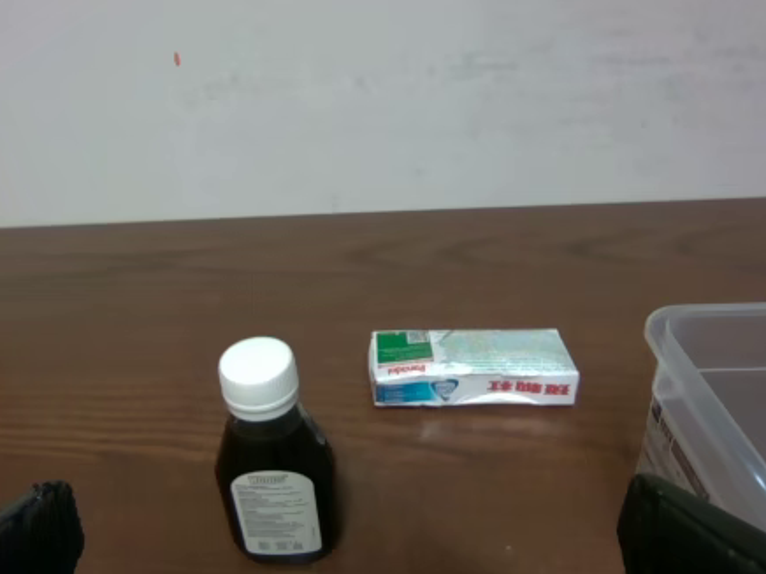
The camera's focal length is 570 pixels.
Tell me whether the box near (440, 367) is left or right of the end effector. Going by the photo, right.
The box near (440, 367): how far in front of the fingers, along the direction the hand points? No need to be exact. 8 inches.
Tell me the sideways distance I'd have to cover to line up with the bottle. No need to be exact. 1 inch to the left, roughly.
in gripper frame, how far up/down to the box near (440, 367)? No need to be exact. Shift 4 inches down.
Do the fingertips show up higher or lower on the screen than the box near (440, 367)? The fingertips are lower in the photo.
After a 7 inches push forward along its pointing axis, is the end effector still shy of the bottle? No
